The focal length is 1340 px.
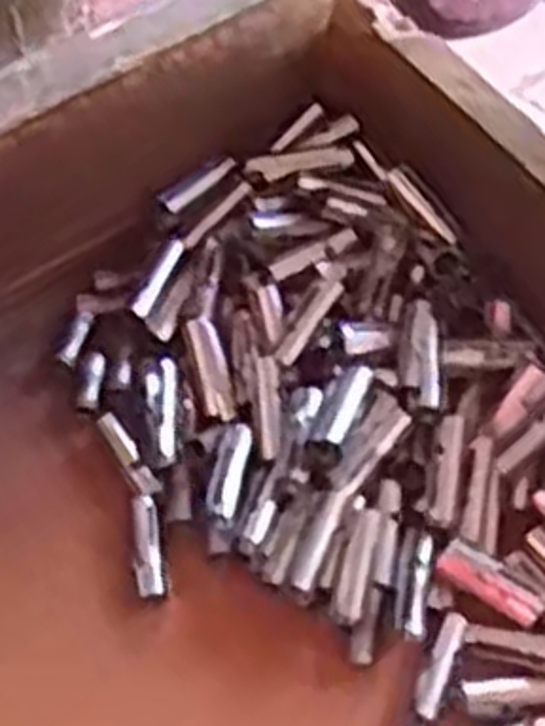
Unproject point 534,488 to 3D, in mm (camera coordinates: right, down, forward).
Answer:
(93, 44, 478)

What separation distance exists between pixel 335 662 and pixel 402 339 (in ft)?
0.37

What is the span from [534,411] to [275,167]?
0.460 feet

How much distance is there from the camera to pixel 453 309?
0.49 meters

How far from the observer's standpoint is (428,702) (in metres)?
0.45

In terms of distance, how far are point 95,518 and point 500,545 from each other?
14.1 centimetres

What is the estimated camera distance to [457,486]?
0.46m

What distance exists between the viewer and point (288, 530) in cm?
46.3

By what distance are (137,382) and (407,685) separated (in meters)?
0.15

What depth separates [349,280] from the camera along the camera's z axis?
0.50 meters

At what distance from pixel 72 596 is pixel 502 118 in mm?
225

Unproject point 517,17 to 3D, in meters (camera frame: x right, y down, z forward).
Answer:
(0.229, -0.322, 1.230)

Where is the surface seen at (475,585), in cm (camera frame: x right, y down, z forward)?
(6.8, 7.4, 45.3)

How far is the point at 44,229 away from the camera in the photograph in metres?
0.50

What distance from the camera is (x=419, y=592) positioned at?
17.83 inches

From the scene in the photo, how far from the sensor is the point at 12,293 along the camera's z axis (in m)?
0.52

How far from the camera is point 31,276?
51.6 cm

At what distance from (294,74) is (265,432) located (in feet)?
0.48
